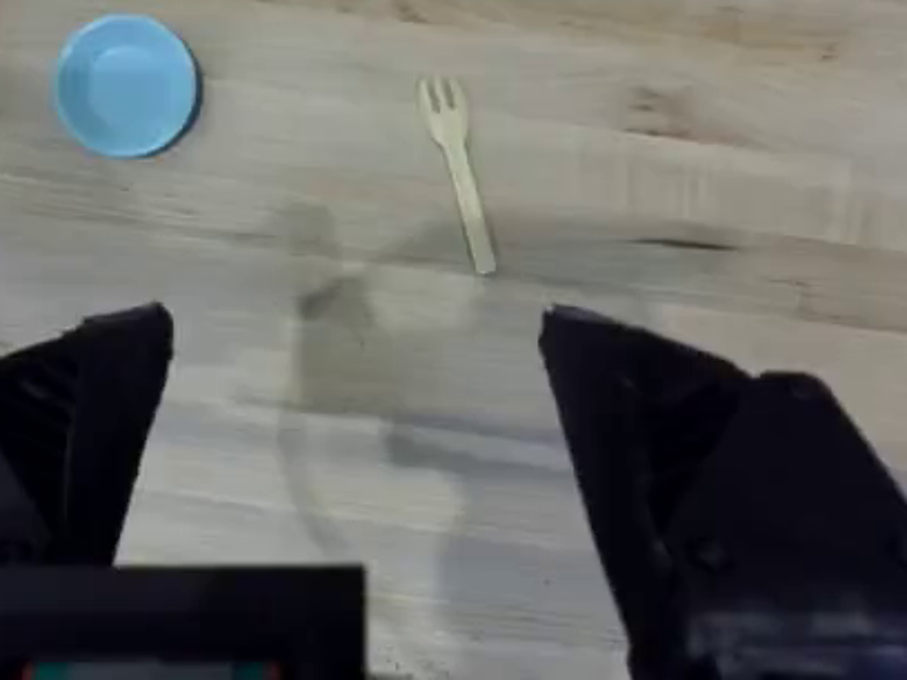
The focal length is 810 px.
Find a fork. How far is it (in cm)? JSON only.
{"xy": [439, 92], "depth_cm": 46.0}
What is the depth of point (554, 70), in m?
0.46
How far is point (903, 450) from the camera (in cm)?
46.2
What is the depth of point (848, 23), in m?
0.46
